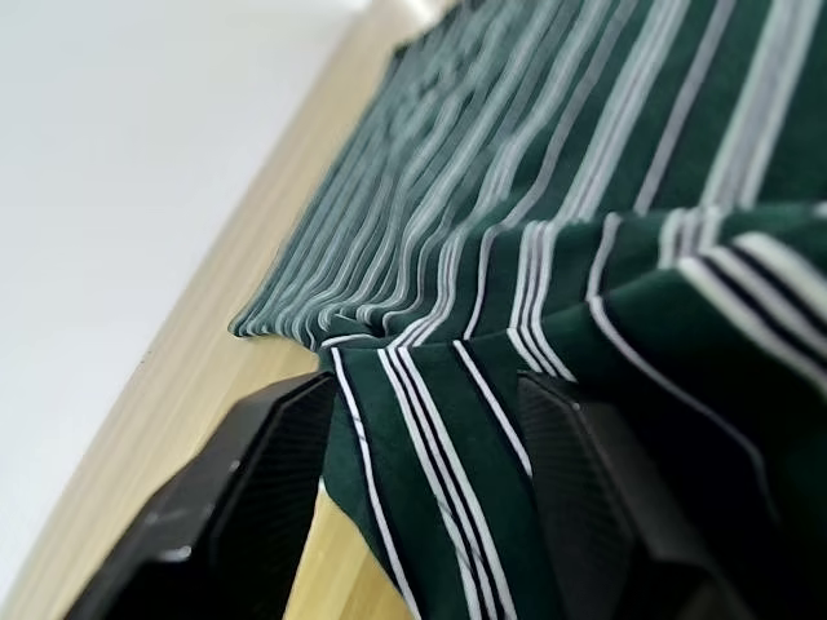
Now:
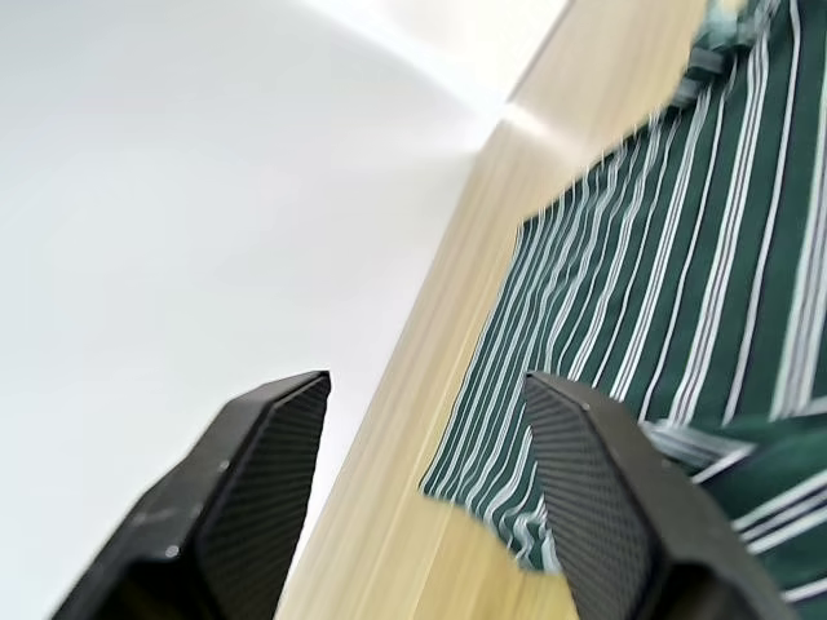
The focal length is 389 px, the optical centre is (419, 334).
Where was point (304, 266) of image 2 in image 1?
[99, 89]
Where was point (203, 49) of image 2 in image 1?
out of view
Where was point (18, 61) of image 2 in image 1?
out of view
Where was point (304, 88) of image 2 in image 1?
out of view
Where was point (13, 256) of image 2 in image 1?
out of view
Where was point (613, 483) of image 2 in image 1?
on the gripper
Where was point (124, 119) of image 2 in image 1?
out of view
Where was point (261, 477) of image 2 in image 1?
on the gripper
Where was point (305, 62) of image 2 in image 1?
out of view
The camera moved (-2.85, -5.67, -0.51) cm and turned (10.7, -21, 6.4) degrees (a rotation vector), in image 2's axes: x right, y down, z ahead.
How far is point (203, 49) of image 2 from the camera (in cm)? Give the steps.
In image 1: out of view, so can't triangulate
Depth ≈ 69.3 cm
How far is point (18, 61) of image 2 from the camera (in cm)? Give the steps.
In image 1: out of view, so can't triangulate
Depth ≈ 58.4 cm
